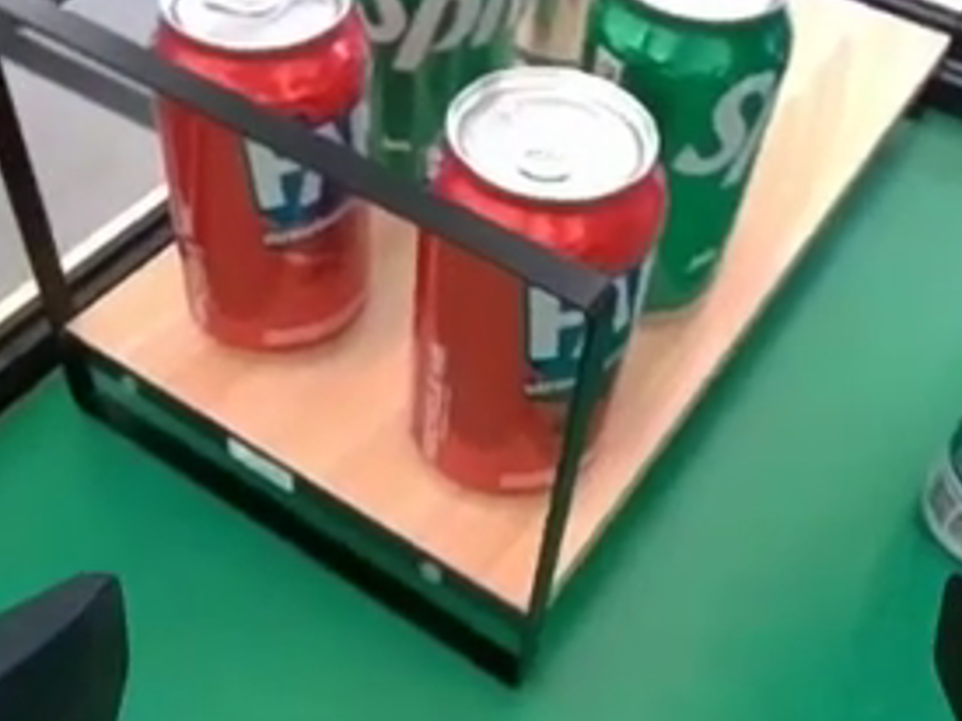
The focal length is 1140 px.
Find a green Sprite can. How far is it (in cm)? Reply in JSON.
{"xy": [687, 15], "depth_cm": 33.9}
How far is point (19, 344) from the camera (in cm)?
45.0
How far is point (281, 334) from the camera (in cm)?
39.8
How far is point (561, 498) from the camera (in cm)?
29.8
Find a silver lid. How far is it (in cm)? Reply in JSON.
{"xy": [547, 131], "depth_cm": 29.6}
